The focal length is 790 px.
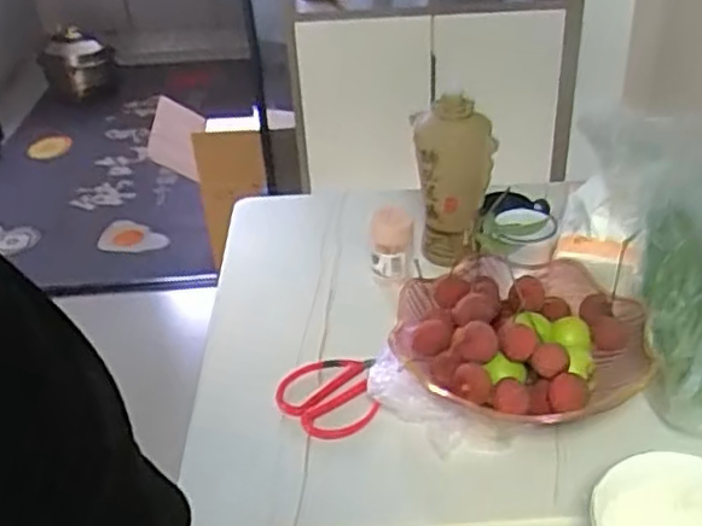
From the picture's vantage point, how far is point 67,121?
8.747 ft

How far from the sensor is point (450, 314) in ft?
2.491

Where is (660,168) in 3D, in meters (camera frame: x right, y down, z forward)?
(0.328, -0.101, 0.816)

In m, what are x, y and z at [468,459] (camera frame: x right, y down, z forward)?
(0.105, 0.177, 0.701)

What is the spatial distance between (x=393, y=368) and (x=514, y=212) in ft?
0.915

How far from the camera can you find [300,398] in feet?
2.537

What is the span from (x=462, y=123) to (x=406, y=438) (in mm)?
332

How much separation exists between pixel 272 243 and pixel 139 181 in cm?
158.8

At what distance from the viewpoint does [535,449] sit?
2.271 ft

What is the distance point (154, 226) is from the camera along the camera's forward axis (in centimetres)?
229.7

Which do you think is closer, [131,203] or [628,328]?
[628,328]

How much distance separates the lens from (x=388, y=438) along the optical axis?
0.716m

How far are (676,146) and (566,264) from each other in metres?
0.167

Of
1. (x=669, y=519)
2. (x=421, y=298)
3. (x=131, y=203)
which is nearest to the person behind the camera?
(x=669, y=519)

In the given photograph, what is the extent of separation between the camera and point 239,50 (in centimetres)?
266.8

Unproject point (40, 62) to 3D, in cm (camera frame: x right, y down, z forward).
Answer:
(-101.4, -65.9, 267.9)

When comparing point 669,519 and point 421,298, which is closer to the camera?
point 669,519

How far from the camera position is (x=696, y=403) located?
66.6cm

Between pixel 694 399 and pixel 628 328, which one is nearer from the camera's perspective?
pixel 694 399

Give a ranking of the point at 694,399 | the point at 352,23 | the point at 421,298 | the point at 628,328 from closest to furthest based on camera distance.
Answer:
the point at 694,399
the point at 628,328
the point at 421,298
the point at 352,23

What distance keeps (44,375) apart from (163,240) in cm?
195.8

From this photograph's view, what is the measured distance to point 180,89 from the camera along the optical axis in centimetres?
279.1

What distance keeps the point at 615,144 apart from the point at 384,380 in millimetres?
389
